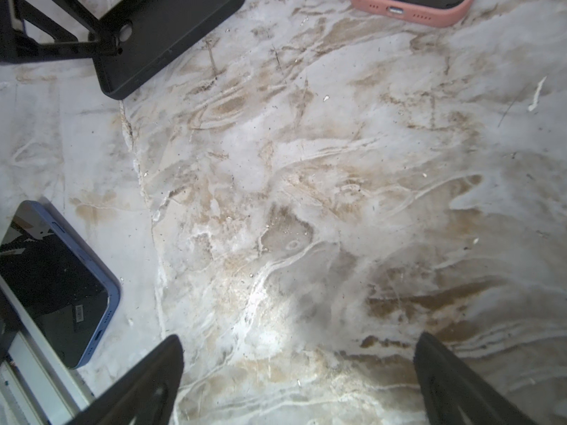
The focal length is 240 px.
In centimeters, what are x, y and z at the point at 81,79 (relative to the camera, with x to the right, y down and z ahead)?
(-20.1, -12.5, 25.2)

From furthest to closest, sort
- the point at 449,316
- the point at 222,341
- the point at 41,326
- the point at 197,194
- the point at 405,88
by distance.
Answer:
the point at 41,326, the point at 197,194, the point at 222,341, the point at 405,88, the point at 449,316

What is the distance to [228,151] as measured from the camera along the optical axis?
17.7 cm

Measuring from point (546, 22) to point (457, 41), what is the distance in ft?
0.132

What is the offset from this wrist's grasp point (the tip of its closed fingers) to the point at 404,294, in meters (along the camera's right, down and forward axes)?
(0.060, -0.008, 0.030)

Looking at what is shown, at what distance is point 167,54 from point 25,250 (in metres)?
0.209

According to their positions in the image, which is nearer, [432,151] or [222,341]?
[432,151]

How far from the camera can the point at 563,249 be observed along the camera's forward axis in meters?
0.102

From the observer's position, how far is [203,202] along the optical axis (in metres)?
0.180

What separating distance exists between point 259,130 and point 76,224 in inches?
7.49

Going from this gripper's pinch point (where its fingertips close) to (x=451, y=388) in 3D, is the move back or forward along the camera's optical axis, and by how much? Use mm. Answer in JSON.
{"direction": "back", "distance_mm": 25}

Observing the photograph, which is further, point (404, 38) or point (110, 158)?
point (110, 158)

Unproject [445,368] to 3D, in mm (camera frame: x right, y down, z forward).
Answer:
(52, 46, 72)

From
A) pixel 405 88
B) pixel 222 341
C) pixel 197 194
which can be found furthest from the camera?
pixel 197 194

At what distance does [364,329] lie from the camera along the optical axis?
0.426 ft

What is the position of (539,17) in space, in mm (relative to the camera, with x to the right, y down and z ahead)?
(135, -97, 115)

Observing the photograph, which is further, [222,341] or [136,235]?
[136,235]

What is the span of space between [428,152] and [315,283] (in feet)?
0.313

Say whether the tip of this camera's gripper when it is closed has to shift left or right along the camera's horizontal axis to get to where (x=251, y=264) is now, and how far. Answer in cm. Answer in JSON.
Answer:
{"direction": "left", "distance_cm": 2.7}

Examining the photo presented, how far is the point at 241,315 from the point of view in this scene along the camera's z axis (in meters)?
0.158

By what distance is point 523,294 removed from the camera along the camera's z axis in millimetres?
106

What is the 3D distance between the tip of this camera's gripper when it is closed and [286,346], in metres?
0.057

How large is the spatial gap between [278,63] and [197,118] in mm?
73

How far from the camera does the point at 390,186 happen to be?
5.24 inches

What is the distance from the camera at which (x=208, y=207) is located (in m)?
0.178

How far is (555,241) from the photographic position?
0.103m

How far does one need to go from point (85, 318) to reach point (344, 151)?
229 mm
